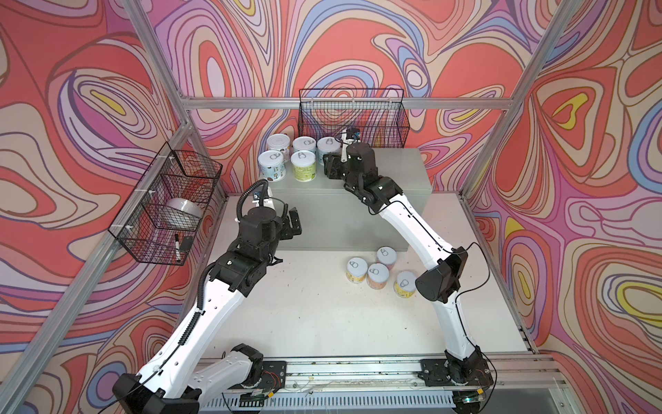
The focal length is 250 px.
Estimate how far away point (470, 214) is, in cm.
123.2
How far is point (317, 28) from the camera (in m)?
0.777
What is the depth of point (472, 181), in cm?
121.1
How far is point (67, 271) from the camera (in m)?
0.547
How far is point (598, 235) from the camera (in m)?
0.642
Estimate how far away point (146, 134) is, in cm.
76.3
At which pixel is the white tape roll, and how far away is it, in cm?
(180, 212), 70.7 cm
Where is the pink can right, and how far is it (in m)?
(385, 255), 0.953 m
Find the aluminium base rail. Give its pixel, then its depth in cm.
(509, 372), 77.1 cm
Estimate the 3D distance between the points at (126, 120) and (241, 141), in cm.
41.7
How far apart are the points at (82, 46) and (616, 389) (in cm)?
147.7
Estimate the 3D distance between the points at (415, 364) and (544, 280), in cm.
48.6
